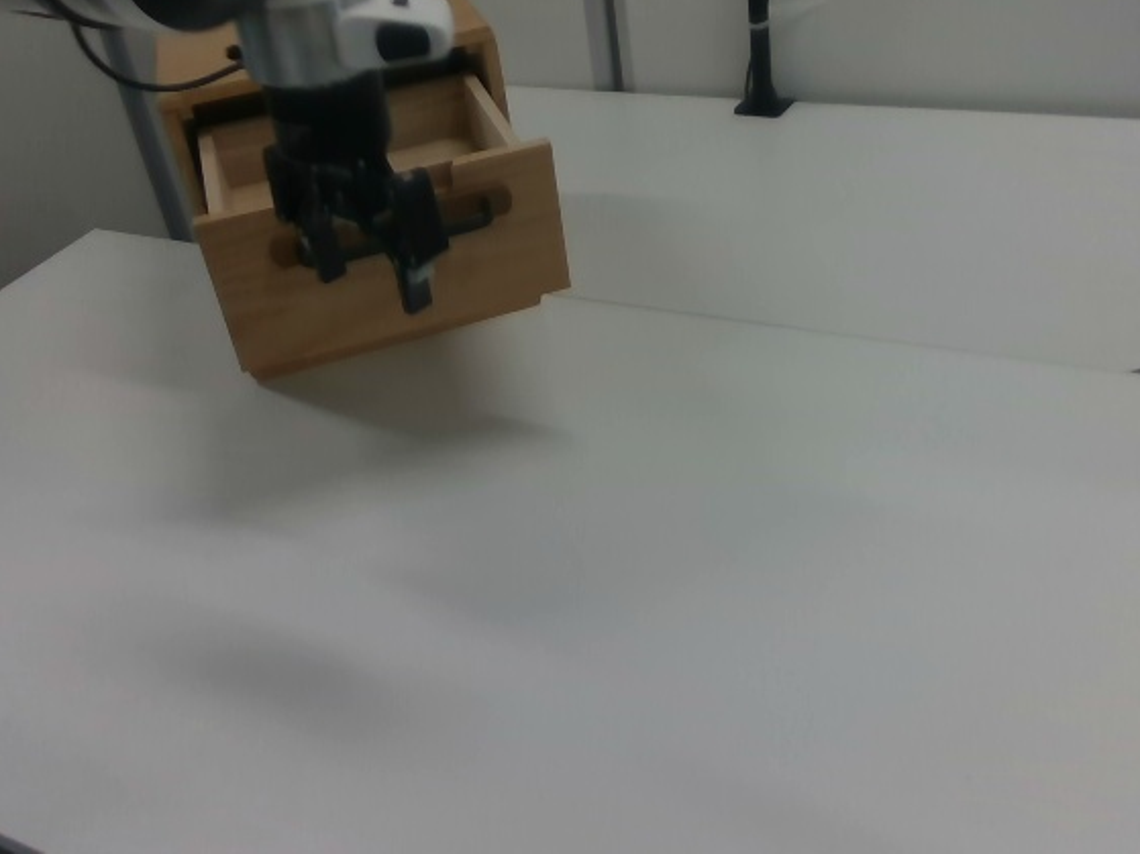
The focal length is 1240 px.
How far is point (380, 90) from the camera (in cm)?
78.6
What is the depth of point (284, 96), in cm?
76.8
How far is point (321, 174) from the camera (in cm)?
82.3
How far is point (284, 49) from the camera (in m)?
0.734
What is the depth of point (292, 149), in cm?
78.2
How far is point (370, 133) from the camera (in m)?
0.782
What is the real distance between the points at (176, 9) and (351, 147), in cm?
15.7
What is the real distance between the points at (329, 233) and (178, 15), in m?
0.252
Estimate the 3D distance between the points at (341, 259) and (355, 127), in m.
0.148
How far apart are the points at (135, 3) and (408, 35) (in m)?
0.166
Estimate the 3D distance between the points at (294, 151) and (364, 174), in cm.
4.5
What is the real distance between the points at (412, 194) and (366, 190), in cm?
3.7
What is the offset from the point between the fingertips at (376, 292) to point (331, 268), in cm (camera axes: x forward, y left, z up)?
1.9, 3.6, 1.9
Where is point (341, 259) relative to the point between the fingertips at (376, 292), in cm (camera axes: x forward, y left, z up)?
2.4, 2.9, 2.5
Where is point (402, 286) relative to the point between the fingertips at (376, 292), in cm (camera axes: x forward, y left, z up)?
-4.7, -2.6, 0.1
